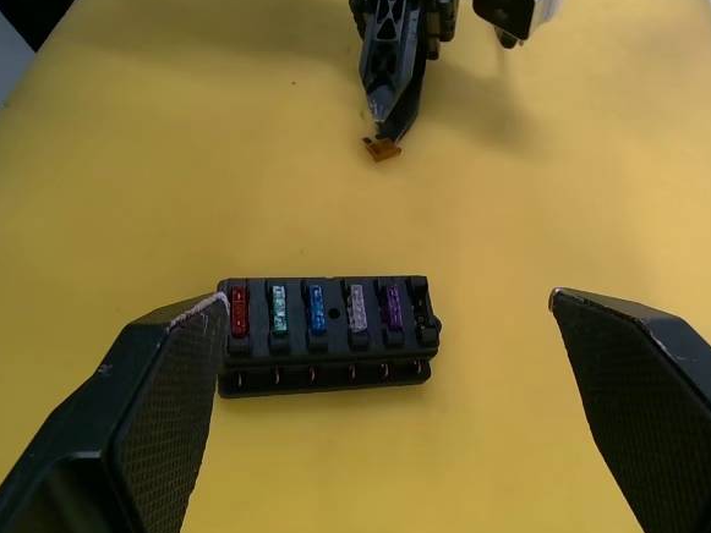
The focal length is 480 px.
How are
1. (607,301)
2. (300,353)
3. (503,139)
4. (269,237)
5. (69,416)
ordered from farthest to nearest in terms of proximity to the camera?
(503,139) → (269,237) → (300,353) → (607,301) → (69,416)

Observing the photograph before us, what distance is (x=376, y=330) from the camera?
196mm

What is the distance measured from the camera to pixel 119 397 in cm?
6.1

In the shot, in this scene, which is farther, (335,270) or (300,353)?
(335,270)

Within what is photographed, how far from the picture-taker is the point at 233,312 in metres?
0.182

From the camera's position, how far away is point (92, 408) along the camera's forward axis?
0.197 feet

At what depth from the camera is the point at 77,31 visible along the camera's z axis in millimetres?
268

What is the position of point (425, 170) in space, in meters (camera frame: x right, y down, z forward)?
(0.039, -0.055, 0.272)

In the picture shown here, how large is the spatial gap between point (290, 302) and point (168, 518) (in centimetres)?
12.4

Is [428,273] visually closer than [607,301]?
No

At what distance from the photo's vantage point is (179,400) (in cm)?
7.4

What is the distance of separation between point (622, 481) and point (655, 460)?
12 millimetres

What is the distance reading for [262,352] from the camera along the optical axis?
0.179 m

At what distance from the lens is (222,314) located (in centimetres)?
10.2

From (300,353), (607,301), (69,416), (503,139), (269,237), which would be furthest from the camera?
(503,139)

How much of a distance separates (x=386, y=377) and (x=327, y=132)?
14.2 cm

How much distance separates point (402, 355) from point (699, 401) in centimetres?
13.9

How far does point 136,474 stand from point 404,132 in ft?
0.822

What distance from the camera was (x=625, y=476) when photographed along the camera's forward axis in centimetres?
7.9

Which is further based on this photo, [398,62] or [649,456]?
[398,62]

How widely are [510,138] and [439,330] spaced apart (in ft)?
0.518

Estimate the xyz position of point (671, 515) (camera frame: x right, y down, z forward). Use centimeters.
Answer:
(4.5, 3.5, 6.8)

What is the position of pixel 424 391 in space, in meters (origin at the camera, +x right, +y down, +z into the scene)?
(0.030, 0.055, 0.211)
